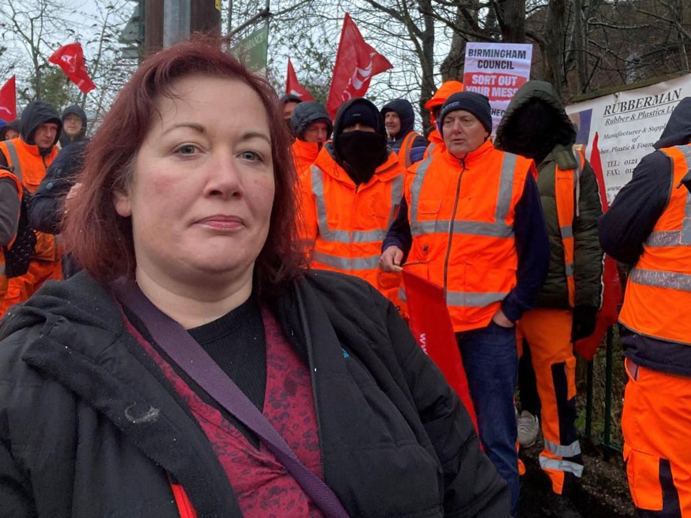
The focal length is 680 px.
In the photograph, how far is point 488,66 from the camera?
21.3ft

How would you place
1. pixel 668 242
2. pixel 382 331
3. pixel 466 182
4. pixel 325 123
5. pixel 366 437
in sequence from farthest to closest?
pixel 325 123 → pixel 466 182 → pixel 668 242 → pixel 382 331 → pixel 366 437

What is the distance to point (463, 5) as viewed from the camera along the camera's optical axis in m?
7.81

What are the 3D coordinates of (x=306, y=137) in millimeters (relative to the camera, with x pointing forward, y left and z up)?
(5508, 319, 984)

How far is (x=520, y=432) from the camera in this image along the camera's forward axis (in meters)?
4.60

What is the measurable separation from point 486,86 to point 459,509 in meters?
5.45

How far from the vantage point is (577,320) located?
3.96 metres

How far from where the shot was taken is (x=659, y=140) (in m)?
3.10

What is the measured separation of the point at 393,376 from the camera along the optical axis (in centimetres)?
170

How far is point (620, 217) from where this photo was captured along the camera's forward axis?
2.95 m

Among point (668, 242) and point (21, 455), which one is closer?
point (21, 455)

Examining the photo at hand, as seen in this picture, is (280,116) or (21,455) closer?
(21,455)

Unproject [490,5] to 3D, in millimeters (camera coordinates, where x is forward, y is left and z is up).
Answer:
(7647, -1656, 2889)

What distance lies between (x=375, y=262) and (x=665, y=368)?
1.82 metres

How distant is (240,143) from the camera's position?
1.65 metres

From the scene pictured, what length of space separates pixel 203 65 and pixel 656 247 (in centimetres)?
216

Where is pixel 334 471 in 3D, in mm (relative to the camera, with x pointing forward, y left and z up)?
(1442, 22, -452)

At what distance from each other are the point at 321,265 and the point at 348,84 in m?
4.51

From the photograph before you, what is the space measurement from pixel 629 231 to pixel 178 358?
219 centimetres

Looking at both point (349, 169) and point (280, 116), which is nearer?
point (280, 116)

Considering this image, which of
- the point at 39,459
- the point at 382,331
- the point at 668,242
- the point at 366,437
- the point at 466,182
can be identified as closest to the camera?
the point at 39,459

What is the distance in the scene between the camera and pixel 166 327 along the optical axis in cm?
155

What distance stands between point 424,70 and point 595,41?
9.13ft
